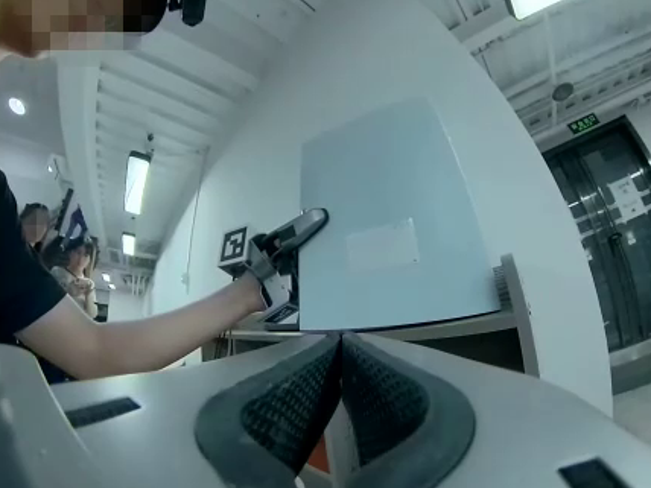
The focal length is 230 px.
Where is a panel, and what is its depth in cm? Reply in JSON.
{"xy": [391, 219], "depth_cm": 30.4}
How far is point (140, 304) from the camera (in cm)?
426.7
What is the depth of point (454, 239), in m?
0.257
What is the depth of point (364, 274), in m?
0.298
